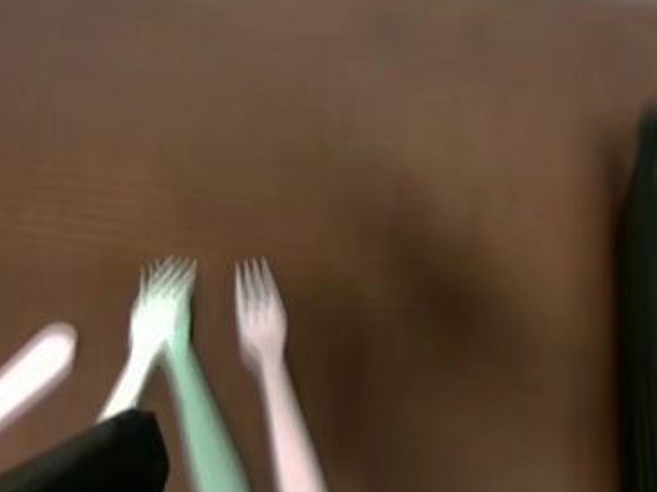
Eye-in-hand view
Please tell me the depth of the spot at pixel (359, 474) as seen from the camera. Answer: About 32.1 centimeters.
Which is at less depth: the spot at pixel (201, 313) or the spot at pixel (647, 225)? Answer: The spot at pixel (647, 225).
Kindly provide the distance between the spot at pixel (464, 123) and the spot at pixel (359, 474). Answer: About 26.3 centimeters.
How far from the spot at pixel (545, 465) is the spot at pixel (399, 306)? Answer: About 12.6 centimeters.
Tell me the distance from the viewpoint to the spot at pixel (285, 295). Answer: About 37.7 centimeters.
